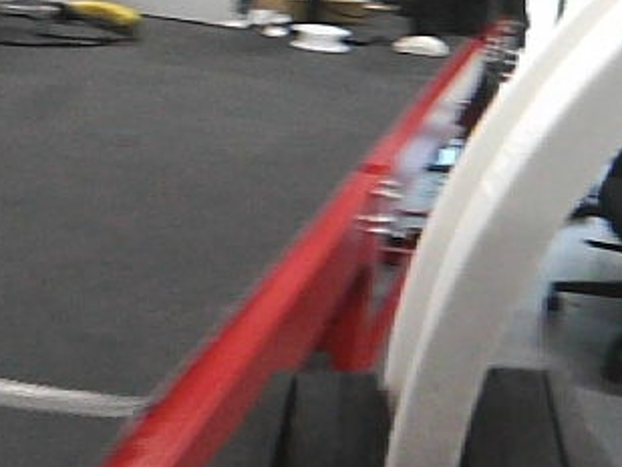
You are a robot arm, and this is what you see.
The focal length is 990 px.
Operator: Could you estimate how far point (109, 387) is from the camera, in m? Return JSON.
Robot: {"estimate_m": 0.648}
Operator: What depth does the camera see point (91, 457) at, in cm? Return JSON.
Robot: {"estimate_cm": 57.0}
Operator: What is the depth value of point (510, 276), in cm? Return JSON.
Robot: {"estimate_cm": 9.2}
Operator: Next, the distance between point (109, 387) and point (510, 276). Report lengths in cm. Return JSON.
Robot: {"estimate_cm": 58.2}
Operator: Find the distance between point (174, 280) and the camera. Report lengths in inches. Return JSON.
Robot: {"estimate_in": 32.0}
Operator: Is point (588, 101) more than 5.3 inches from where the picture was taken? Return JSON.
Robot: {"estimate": false}
